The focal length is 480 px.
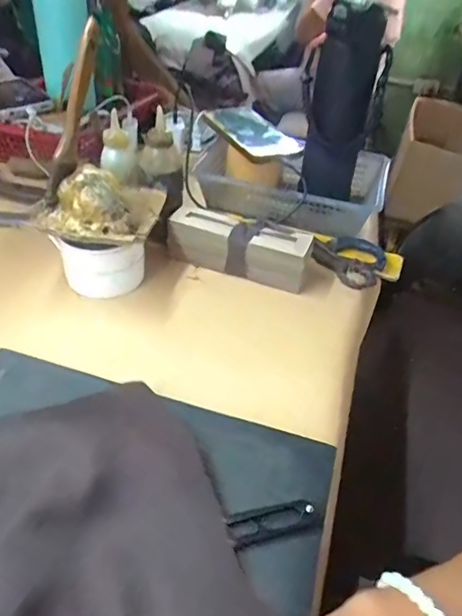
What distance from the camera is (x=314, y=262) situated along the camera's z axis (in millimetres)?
567

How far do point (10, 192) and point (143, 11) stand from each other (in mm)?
2082

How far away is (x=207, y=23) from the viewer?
1861 mm

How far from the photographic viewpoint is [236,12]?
81.97 inches

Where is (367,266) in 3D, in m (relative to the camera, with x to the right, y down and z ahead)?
(0.160, -0.049, 0.569)

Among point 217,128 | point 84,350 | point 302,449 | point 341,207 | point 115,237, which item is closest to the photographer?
point 302,449

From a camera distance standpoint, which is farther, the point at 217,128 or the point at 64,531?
the point at 217,128

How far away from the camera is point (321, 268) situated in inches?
22.32

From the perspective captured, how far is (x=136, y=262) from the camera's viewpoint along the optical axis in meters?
0.506

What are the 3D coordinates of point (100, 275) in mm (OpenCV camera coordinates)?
(-133, -33, 496)

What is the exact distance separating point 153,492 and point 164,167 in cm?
36.2

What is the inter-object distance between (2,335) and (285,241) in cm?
32.7

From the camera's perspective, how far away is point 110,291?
50.4 cm

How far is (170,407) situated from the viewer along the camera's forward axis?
379 millimetres

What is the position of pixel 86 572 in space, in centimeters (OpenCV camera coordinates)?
(-8.2, 15.0, 27.4)

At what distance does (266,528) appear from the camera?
0.310 meters

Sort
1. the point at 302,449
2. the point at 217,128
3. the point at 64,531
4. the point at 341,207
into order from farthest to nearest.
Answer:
the point at 217,128, the point at 341,207, the point at 302,449, the point at 64,531

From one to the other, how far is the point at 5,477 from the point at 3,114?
514 mm

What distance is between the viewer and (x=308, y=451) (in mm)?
358

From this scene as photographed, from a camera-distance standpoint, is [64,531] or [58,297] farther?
[58,297]

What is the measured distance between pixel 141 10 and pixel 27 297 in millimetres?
2253

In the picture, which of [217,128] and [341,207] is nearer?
[341,207]

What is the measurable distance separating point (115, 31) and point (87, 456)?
2.161 ft
